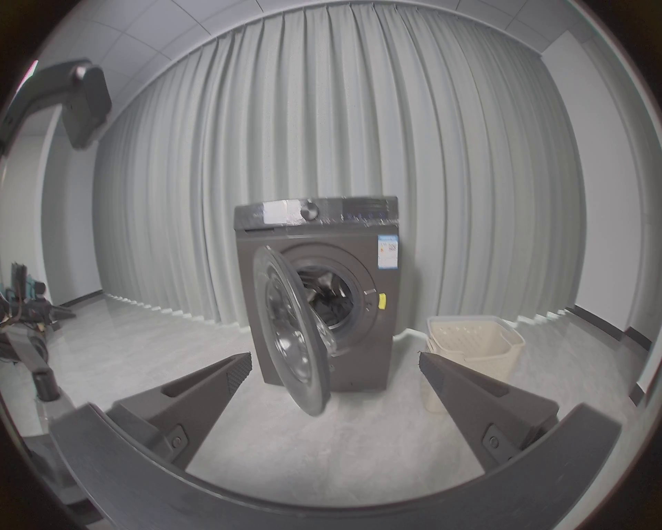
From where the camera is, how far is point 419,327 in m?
1.171

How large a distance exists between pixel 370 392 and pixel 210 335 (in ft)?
3.973

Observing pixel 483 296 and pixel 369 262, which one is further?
pixel 483 296

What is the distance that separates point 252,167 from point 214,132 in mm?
509

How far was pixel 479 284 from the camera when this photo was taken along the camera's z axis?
3.307 ft

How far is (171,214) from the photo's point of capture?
1232 mm

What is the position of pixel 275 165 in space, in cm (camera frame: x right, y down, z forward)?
(-35.8, -64.0, 103.9)

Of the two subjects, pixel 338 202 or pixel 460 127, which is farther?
pixel 460 127

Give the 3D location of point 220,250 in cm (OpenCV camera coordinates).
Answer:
(-85.0, -10.8, 124.8)

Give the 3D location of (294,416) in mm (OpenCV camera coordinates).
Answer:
(-153, 643, 609)

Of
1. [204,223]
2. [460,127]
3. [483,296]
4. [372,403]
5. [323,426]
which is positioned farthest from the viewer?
[204,223]

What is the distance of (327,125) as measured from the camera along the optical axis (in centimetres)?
94.1

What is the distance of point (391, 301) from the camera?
0.618 m

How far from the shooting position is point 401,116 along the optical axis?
85.9 cm

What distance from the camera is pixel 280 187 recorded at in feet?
3.559

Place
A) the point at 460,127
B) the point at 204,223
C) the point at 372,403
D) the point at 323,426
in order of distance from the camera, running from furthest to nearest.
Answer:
the point at 204,223, the point at 460,127, the point at 372,403, the point at 323,426

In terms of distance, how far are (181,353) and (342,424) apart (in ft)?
3.705

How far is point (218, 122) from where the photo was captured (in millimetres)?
1025

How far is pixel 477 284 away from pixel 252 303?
136.4cm

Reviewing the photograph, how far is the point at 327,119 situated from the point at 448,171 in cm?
82.0

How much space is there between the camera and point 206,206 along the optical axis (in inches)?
44.82

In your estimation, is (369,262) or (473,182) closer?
(369,262)

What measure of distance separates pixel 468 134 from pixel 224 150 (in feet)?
5.439
